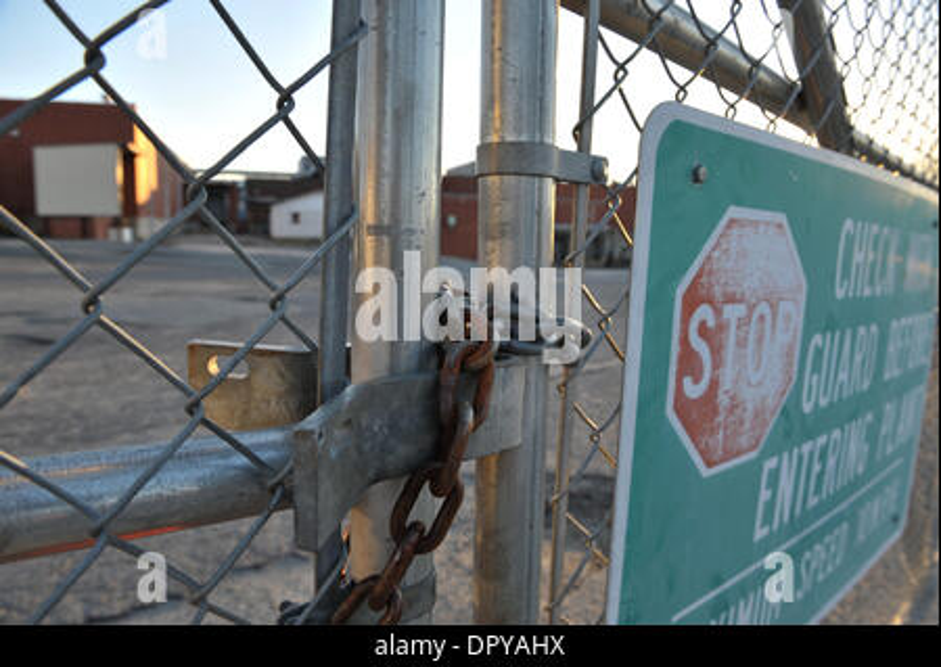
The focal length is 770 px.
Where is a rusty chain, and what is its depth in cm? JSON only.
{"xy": [429, 477], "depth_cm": 50.2}
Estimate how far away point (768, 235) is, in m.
0.704
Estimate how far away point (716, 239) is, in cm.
64.0
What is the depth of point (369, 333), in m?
0.507
